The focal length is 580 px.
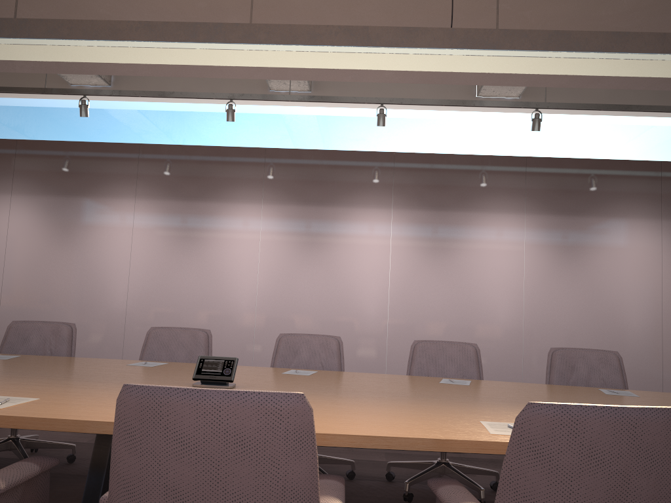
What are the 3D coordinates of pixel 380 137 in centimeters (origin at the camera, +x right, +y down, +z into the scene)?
(57, -144, 732)

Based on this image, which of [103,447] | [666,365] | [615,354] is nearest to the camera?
[103,447]

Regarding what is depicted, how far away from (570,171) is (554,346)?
2.05m

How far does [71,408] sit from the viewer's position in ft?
6.84

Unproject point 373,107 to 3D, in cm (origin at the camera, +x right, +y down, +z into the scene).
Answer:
(48, -181, 733)

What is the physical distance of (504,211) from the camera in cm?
683

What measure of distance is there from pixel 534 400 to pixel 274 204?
4655mm

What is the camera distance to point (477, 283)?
6760 millimetres

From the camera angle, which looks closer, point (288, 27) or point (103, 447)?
point (103, 447)

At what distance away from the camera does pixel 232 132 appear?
7.42 m

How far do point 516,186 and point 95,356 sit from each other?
536cm

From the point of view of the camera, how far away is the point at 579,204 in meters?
6.79

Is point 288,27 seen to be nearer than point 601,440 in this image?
No

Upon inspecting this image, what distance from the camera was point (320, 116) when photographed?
24.2 feet

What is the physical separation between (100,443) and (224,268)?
484 cm

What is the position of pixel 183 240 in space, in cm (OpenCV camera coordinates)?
(-183, -13, 698)

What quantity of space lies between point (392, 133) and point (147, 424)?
634 cm

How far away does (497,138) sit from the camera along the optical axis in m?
7.25

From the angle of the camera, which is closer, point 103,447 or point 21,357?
point 103,447

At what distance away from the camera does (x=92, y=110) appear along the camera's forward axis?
7.54m

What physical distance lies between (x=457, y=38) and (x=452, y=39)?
2cm

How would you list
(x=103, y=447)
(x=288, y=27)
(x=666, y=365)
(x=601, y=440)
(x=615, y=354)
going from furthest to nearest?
(x=666, y=365) → (x=615, y=354) → (x=288, y=27) → (x=103, y=447) → (x=601, y=440)

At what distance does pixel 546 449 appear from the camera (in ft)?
4.66
